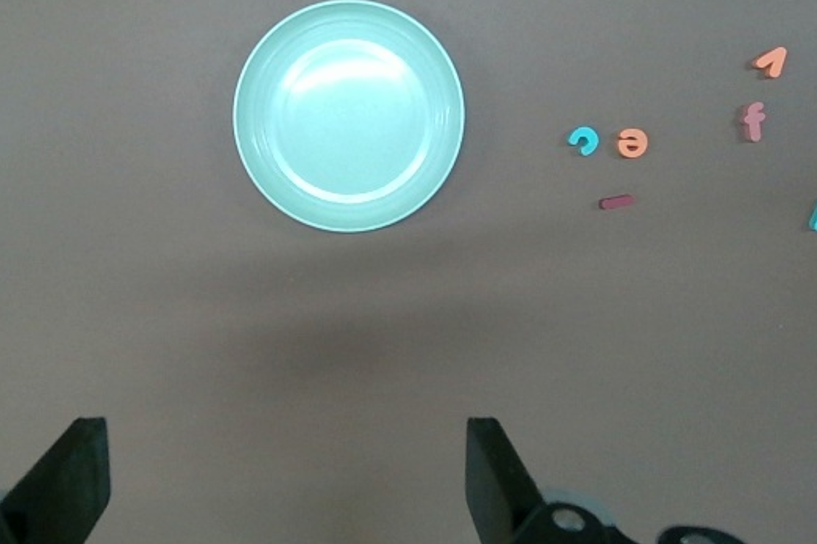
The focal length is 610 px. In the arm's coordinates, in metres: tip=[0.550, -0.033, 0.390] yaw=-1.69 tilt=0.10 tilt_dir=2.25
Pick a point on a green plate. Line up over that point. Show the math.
Green plate: pixel (348, 95)
Going straight down, the gripper lands at: (345, 201)
Error right in the image: about 0.003 m
Error up in the image: about 0.093 m
Image right, in the arm's axes = (cos(yaw), sin(yaw)) = (cos(-1.69), sin(-1.69)) = (-0.119, -0.993)
Image up, in the arm's axes = (-sin(yaw), cos(yaw)) = (0.993, -0.119)
Move = error right * image right + error up * image up = 0.003 * (-0.119, -0.993) + 0.093 * (0.993, -0.119) = (0.092, -0.014) m
Goal = tip + move = (0.550, -0.033) + (0.092, -0.014) = (0.642, -0.047) m
Length of the move = sqrt(0.092^2 + (-0.014)^2) = 0.093 m
Already lined up (within 0.02 m)? 0.093 >= 0.02, so no
